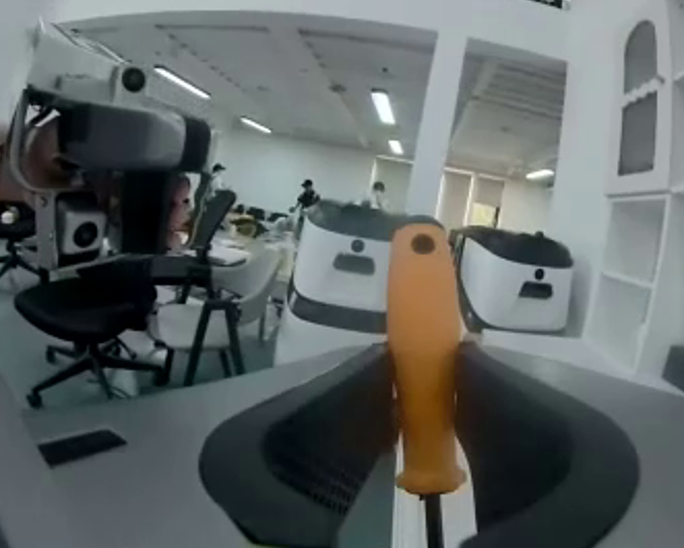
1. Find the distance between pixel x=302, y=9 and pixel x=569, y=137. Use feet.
6.7 feet
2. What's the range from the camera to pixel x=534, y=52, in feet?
4.8 feet
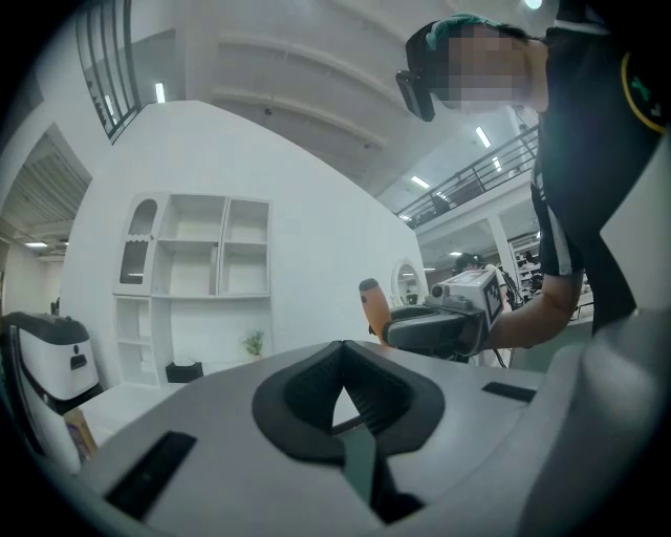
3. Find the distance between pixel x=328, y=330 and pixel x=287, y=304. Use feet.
1.3 feet
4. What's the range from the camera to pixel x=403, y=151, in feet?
15.4 feet
